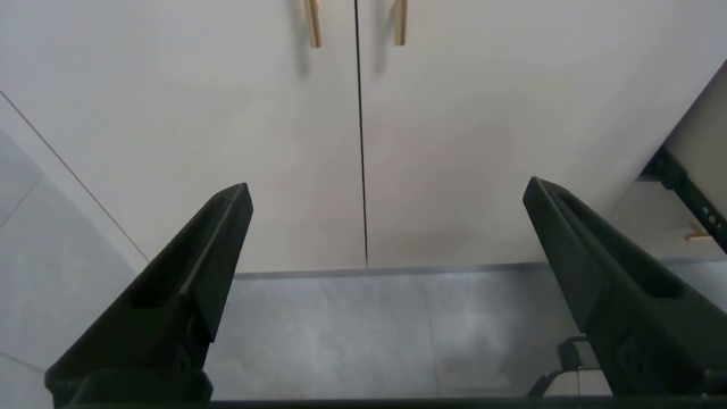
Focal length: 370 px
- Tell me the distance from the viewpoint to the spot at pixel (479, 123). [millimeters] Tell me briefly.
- Its depth is about 451 mm.
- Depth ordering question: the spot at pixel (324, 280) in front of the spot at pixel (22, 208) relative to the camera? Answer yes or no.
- no
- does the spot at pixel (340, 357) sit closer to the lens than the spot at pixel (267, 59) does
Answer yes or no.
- no
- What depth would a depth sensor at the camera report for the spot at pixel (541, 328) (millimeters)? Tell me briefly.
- Roughly 765 mm.
